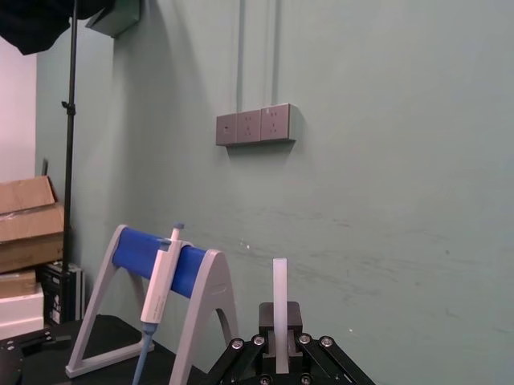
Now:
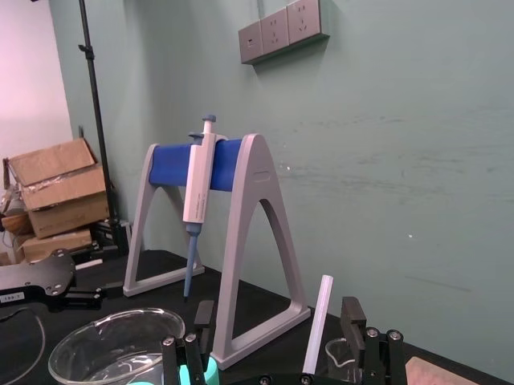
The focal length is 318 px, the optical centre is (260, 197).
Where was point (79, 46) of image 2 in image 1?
[63, 102]
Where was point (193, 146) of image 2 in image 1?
[159, 251]
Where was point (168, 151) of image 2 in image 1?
[135, 239]
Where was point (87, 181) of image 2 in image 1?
[44, 221]
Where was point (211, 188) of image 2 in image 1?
[172, 289]
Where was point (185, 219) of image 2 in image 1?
[142, 317]
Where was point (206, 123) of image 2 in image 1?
[175, 230]
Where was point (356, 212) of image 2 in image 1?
[306, 300]
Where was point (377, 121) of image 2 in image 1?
[329, 222]
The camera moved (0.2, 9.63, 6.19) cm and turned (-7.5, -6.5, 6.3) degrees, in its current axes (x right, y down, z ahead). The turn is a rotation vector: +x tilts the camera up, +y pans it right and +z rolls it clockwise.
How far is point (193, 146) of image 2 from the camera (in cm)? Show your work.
In image 1: (159, 251)
Lens distortion: small
Corrected for the turn = (159, 251) rotated by (7.5, 6.5, -6.3) degrees = (203, 216)
Parallax in y = 216 − 146 = 70 px
Pixels from centre = 216 − 197 = 19 px
Depth = (focal length × move down − pixels from centre × move ahead) ÷ parallax = (318 × 9.63 − 19 × 6.19) ÷ 70 = (3062.34 − 117.61) ÷ 70 = 2944.73 ÷ 70 = 42.1 cm
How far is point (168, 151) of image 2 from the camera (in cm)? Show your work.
In image 1: (135, 239)
Lens distortion: small
Corrected for the turn = (135, 239) rotated by (7.5, 6.5, -6.3) degrees = (179, 207)
Parallax in y = 207 − 151 = 56 px
Pixels from centre = 207 − 197 = 10 px
Depth = (focal length × move down − pixels from centre × move ahead) ÷ parallax = (318 × 9.63 − 10 × 6.19) ÷ 56 = (3062.34 − 61.9) ÷ 56 = 3000.44 ÷ 56 = 53.6 cm
